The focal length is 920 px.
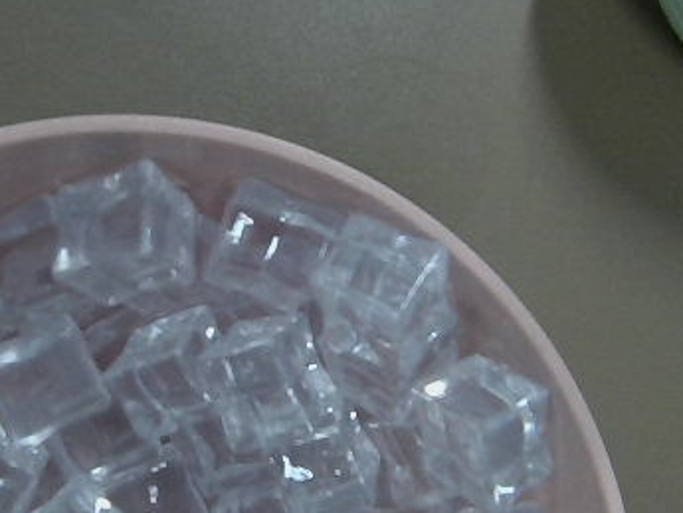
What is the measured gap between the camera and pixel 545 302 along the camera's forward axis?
296mm

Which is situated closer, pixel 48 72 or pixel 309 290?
pixel 309 290

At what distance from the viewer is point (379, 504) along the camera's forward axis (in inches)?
8.45

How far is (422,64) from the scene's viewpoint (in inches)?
11.45

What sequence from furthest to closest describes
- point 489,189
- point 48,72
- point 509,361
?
point 489,189 → point 48,72 → point 509,361

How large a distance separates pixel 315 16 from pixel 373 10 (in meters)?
0.018

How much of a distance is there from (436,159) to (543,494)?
11.9 centimetres

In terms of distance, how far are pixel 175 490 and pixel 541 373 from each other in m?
0.089

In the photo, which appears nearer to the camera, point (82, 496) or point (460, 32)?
point (82, 496)

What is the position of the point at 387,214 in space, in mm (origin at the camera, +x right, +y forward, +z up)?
(9, 184, 8)

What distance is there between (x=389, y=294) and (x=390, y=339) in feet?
0.037

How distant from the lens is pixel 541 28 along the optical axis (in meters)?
0.302

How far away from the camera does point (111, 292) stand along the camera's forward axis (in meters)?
0.193

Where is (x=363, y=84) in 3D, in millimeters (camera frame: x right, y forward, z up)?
(6, 285, 53)

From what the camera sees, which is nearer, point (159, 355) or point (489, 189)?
point (159, 355)

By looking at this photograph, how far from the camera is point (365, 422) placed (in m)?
0.210

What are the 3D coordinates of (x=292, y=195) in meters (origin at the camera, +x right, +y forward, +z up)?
(-0.010, 0.192, 0.013)

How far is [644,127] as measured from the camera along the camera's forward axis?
308 mm

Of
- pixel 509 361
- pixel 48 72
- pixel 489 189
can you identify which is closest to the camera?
pixel 509 361

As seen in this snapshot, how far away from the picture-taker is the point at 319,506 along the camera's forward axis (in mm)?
213

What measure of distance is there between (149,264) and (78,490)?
0.056m

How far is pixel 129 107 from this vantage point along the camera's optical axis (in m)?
0.267

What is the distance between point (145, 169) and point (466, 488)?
0.098m
